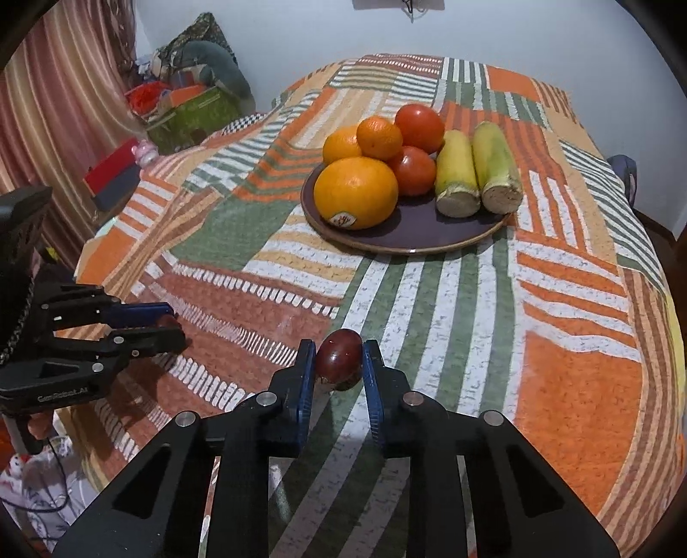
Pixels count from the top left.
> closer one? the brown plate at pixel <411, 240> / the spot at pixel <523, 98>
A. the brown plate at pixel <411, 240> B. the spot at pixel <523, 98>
A
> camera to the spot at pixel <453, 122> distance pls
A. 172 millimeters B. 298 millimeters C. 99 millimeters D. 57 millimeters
B
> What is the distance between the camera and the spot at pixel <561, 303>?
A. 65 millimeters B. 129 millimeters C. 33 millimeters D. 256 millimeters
B
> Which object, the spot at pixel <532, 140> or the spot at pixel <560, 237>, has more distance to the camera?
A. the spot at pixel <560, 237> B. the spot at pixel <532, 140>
B
